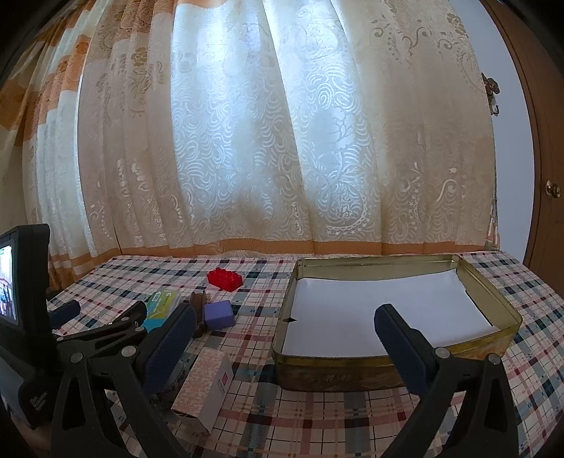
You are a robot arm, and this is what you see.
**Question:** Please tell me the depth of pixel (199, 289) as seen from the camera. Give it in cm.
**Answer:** 36.3 centimetres.

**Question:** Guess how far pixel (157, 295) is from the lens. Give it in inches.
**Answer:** 11.5 inches.

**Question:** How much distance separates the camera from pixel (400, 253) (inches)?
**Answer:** 16.8 inches.

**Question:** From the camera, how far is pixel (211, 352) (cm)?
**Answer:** 17.6 centimetres.

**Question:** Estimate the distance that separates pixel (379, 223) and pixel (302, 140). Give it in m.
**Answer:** 0.225 metres.

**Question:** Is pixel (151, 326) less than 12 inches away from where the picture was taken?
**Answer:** Yes.

